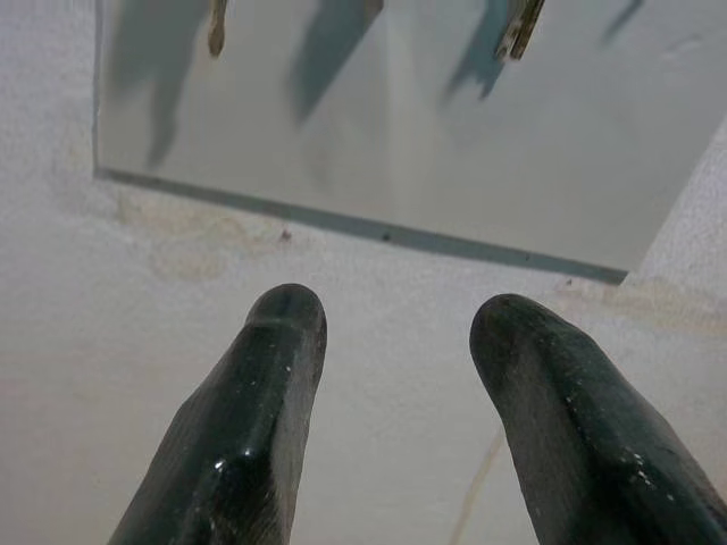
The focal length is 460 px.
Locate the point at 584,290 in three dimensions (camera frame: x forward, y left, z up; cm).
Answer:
(27.3, -12.8, -1.2)

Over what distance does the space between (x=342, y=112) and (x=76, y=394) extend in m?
0.224

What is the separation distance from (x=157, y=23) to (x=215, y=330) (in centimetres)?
15.2

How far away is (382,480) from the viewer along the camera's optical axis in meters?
0.341

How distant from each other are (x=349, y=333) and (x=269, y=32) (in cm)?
15.9

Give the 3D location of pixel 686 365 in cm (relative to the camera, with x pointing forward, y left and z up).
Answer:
(31.8, -22.0, -6.6)

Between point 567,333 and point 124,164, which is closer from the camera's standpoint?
point 567,333

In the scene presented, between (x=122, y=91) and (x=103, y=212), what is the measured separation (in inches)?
2.31

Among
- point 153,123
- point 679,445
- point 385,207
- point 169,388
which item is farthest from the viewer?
point 169,388

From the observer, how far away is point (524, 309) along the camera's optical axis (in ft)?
0.306

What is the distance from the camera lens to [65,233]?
223mm

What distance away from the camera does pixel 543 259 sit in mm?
258

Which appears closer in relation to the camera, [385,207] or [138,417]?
[385,207]

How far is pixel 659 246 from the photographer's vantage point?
26.5 centimetres

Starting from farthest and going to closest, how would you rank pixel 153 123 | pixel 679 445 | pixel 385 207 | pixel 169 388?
pixel 169 388 → pixel 385 207 → pixel 153 123 → pixel 679 445

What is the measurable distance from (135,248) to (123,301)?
34 millimetres

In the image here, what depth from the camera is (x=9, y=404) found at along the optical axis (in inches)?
10.61

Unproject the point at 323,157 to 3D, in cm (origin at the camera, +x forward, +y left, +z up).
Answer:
(21.5, 2.1, 5.2)

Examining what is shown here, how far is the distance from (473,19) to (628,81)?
8.1 centimetres

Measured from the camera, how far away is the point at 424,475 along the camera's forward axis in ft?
1.127

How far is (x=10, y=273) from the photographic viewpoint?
230 mm

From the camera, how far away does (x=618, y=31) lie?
202mm

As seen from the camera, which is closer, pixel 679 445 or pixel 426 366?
pixel 679 445
